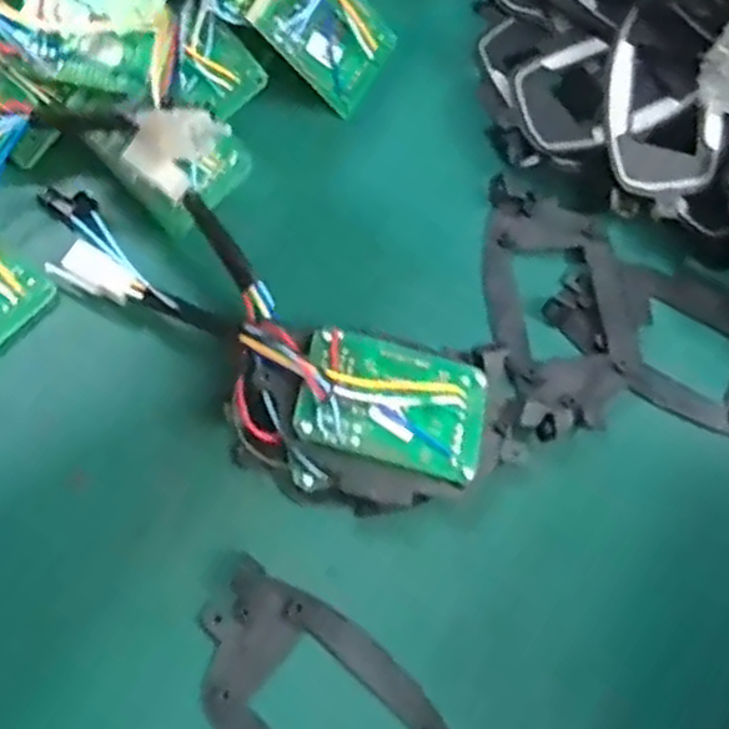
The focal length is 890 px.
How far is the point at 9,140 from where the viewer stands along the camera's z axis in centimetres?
36.9

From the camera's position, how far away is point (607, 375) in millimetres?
404

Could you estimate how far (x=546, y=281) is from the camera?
1.375ft

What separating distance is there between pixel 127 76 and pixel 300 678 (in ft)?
0.84

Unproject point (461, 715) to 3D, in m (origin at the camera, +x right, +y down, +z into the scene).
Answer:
(0.036, 0.135, 0.365)

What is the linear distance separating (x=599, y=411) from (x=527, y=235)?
0.291 ft

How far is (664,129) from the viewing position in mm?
430

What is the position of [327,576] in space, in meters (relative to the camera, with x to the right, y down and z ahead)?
(-0.016, 0.087, 0.382)

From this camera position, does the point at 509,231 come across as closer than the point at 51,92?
No

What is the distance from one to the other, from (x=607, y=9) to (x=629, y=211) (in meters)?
0.12

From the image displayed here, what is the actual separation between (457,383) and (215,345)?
0.10 metres

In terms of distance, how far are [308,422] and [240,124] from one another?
0.504 feet

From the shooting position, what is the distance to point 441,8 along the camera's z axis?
1.513 feet

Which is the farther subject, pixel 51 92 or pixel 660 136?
pixel 660 136

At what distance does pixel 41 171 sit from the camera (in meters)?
0.39

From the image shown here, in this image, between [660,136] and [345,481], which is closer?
[345,481]

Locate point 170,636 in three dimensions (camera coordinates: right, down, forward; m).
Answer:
(-0.082, 0.113, 0.381)

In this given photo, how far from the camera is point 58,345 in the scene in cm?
37.4

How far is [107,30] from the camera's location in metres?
0.37

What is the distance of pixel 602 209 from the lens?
42.3 centimetres

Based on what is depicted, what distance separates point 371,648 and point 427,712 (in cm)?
3.0
